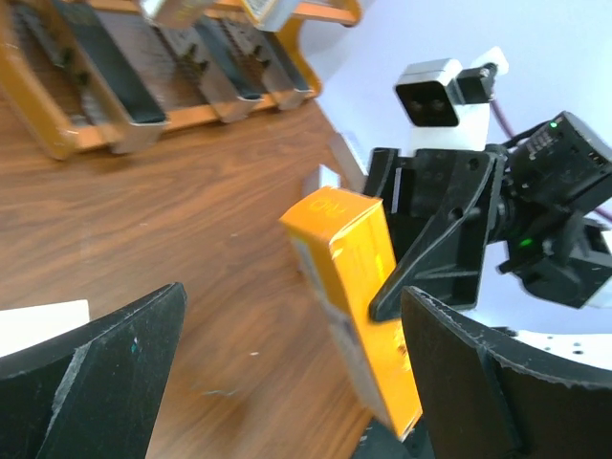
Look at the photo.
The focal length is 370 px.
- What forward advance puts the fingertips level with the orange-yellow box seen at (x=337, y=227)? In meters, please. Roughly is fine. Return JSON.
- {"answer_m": 0.05}
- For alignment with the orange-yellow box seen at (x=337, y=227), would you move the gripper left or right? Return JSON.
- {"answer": "right"}
